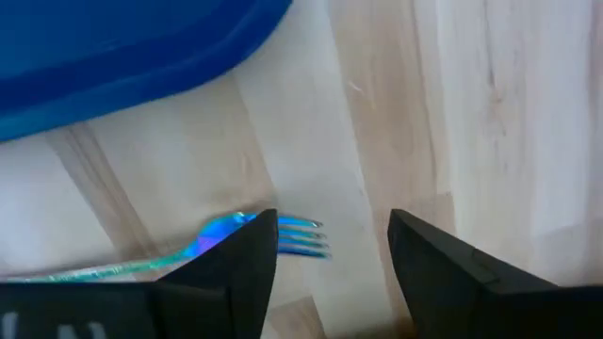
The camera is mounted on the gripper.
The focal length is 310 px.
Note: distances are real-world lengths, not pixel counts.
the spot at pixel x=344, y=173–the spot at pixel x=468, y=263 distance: 8.9 centimeters
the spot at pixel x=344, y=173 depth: 15.2 centimeters
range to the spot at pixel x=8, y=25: 11.5 centimeters
